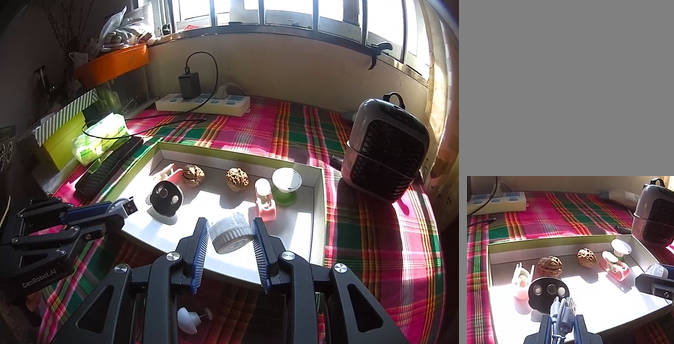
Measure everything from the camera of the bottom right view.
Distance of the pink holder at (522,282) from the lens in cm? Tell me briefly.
Depth: 19.2 centimetres.

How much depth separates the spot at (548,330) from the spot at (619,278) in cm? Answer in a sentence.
The spot at (619,278) is 14.8 centimetres farther back.

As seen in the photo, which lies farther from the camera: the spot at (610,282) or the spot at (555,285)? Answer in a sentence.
My answer is the spot at (610,282).

